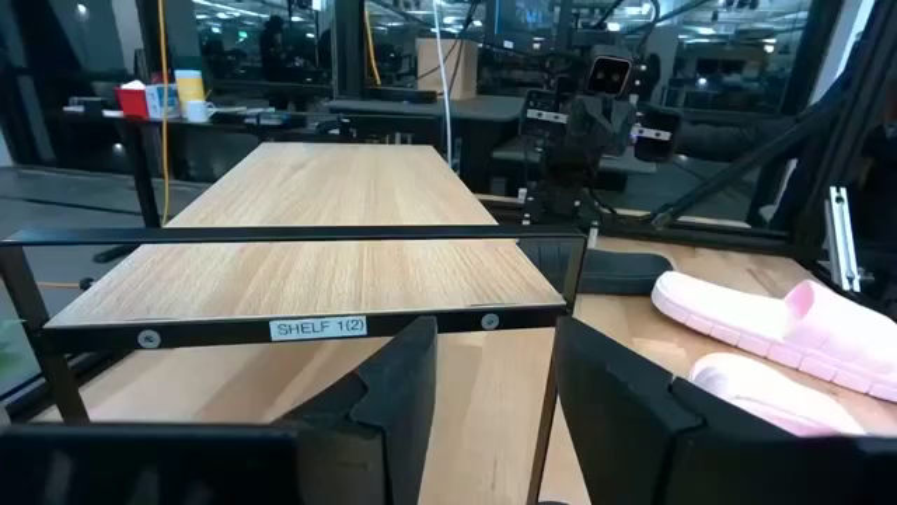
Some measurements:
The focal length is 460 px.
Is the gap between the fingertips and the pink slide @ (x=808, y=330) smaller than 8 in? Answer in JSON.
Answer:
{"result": false}
